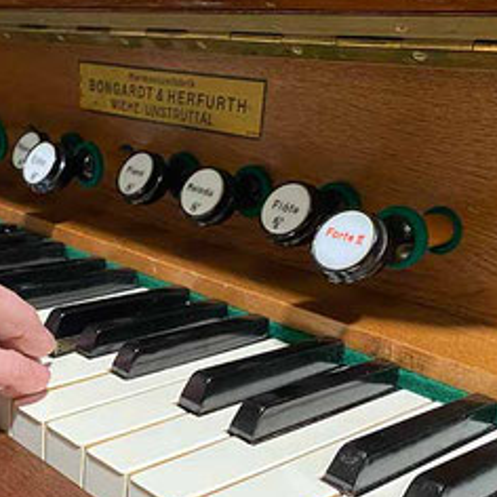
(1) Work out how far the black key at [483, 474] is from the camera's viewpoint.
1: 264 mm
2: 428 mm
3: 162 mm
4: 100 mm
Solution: 2: 428 mm
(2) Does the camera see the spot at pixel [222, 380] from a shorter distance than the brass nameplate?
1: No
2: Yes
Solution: 2: Yes
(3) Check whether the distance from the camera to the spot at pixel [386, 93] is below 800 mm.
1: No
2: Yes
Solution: 2: Yes
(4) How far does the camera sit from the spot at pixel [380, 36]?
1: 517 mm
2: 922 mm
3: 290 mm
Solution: 1: 517 mm
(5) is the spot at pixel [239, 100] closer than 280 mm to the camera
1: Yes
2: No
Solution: 2: No
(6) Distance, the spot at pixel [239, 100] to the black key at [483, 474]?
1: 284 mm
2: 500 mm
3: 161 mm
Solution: 1: 284 mm
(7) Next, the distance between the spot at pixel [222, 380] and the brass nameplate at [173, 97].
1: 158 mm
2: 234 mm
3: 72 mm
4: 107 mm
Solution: 2: 234 mm
